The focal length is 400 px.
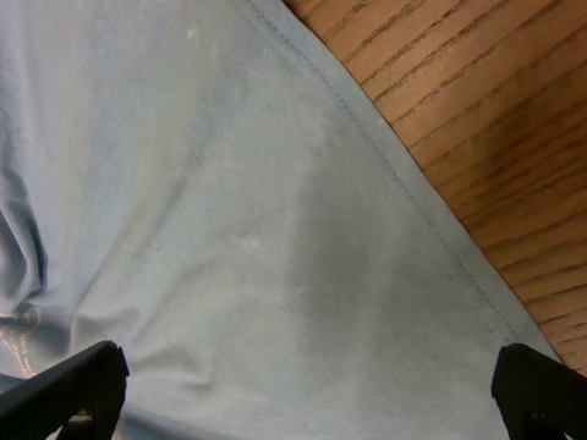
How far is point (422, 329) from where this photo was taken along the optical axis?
0.170m

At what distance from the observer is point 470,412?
172 mm

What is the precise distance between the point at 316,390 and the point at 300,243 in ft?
0.258

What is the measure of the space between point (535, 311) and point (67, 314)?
0.860ft

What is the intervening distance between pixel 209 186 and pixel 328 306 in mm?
79

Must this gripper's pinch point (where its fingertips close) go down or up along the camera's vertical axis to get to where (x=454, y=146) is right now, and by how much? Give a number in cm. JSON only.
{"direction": "up", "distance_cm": 6.2}

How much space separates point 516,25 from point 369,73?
0.166ft

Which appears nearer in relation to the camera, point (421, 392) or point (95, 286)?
point (421, 392)

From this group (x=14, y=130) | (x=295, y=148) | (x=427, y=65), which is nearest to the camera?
(x=427, y=65)

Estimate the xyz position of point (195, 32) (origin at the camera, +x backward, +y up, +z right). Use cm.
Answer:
(-17.1, 8.0, -4.2)

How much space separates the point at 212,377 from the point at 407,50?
0.192 meters

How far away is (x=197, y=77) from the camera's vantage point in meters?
0.176

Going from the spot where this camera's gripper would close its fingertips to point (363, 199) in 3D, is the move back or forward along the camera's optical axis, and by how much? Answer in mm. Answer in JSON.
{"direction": "forward", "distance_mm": 69}

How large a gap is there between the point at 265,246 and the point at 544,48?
0.436ft

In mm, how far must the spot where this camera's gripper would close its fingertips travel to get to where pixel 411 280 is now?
85

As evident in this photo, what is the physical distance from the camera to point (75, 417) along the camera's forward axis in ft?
0.259

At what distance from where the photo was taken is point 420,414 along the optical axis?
0.182m

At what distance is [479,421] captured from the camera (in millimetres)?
172

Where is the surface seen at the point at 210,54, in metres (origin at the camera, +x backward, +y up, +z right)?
(-0.170, 0.071, -0.035)

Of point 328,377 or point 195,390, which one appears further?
point 195,390

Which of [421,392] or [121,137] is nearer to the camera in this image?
[421,392]

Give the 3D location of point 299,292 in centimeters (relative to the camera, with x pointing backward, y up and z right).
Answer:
(-18.8, -3.4, 0.3)

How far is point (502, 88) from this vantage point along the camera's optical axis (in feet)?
0.438

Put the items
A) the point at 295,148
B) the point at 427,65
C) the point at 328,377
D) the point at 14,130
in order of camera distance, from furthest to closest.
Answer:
1. the point at 14,130
2. the point at 328,377
3. the point at 295,148
4. the point at 427,65

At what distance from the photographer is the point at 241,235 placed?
191 mm

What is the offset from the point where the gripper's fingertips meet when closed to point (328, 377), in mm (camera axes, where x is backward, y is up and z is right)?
(-100, -43, 14)

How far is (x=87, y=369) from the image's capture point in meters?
0.081
